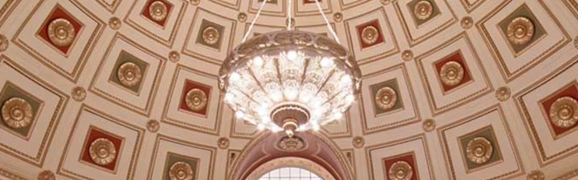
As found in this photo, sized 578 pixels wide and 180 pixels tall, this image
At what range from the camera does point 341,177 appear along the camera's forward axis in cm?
2584

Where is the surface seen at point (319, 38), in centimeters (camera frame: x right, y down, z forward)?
(54, -90, 1732)

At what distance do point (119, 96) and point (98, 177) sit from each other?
2.05 meters

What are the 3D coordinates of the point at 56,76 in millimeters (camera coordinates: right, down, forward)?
(-5421, -323, 23067)

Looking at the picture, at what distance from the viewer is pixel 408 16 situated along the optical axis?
24.3m

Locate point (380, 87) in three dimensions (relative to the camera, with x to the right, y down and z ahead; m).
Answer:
(2.32, -0.05, 25.18)

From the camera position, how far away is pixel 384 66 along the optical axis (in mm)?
24935

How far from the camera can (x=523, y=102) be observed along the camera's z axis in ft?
76.3

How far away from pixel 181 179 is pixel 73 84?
382cm

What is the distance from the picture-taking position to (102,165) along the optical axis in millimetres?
24074

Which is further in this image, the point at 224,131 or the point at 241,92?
the point at 224,131

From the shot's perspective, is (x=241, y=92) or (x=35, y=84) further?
(x=35, y=84)

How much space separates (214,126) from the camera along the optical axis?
83.4 ft

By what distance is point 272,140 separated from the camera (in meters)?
25.7

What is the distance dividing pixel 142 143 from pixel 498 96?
8818 millimetres

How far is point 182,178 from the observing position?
25.2 m

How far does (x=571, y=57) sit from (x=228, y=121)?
8699 millimetres

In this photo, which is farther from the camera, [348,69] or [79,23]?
[79,23]

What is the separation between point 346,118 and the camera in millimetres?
25331

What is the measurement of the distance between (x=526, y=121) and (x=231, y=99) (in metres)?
8.72

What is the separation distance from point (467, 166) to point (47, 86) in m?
10.2
